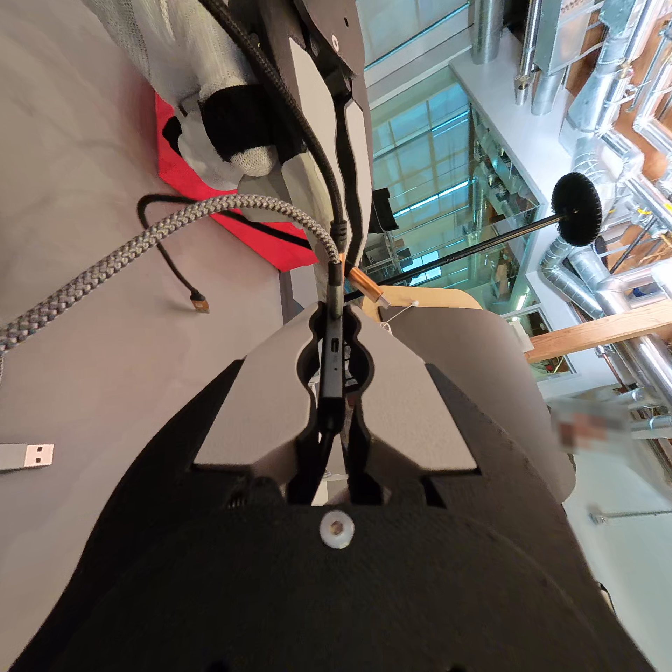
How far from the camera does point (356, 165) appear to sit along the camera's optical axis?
150 mm

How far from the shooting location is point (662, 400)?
2.228 meters

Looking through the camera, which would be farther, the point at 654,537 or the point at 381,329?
the point at 654,537

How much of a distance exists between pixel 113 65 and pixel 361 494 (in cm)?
49.3

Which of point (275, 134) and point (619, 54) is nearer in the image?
point (275, 134)

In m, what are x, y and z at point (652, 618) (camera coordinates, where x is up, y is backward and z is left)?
(-2.837, -2.834, -3.185)

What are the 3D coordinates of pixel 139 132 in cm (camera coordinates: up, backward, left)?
(22.9, -31.6, 22.1)

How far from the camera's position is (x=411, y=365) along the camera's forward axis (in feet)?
0.307

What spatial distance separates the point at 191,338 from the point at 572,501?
185.15 inches

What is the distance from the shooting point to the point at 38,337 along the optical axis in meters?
0.179

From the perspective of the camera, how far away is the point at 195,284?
324 mm

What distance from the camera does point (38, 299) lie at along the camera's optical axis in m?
0.185

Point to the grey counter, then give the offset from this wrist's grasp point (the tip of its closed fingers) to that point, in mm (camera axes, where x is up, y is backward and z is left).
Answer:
(72, 363), offset (-34, -39, 179)

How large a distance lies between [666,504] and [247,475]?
5016mm

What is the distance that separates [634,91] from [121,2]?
11.963ft

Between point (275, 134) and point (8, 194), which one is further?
point (8, 194)

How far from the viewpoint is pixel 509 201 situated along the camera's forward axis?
4.563 meters

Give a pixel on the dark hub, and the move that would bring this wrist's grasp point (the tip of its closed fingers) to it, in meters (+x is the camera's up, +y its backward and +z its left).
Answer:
(331, 367), offset (-0.026, 0.054, 0.002)

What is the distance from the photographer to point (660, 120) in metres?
2.549
